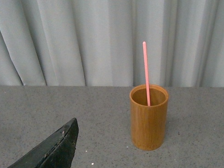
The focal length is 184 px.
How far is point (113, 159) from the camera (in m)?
0.398
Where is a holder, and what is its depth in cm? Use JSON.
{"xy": [148, 117], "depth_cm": 36.3}
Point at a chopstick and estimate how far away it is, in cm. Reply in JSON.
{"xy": [146, 71], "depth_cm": 41.0}
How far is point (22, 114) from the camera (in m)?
0.527
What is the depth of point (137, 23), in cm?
58.2
